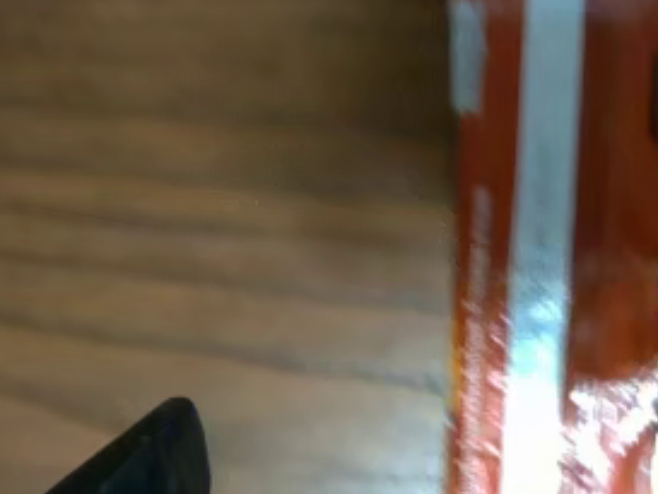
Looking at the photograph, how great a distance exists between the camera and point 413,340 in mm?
157

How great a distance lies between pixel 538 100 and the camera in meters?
0.132

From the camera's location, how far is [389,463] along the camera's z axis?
0.162 metres

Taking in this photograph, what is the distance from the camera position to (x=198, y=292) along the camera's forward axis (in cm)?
16.8

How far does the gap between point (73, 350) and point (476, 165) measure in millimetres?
95

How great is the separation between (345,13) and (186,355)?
0.077 m

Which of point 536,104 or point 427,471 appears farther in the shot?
point 427,471

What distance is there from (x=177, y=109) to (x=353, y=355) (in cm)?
6.2

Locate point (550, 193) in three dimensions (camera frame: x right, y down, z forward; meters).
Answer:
(0.039, -0.009, 0.134)

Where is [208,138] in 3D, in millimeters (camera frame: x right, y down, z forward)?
(-24, -22, 164)

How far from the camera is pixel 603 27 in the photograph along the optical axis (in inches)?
5.00

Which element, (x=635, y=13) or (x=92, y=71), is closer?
(x=635, y=13)

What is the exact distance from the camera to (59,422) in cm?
18.1

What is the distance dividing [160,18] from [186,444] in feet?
0.329

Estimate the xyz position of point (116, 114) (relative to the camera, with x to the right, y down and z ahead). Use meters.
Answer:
(-0.043, -0.028, 0.169)

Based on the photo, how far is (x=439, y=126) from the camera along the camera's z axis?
151 millimetres

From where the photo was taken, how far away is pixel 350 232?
0.158m

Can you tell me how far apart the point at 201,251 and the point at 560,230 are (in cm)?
7.4

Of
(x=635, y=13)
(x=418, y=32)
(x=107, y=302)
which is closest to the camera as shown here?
(x=635, y=13)

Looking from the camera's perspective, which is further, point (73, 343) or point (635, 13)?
point (73, 343)

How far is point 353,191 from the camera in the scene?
157 millimetres

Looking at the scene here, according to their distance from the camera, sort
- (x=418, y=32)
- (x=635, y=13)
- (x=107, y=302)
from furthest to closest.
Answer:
(x=107, y=302) > (x=418, y=32) > (x=635, y=13)

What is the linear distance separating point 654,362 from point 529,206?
36 millimetres
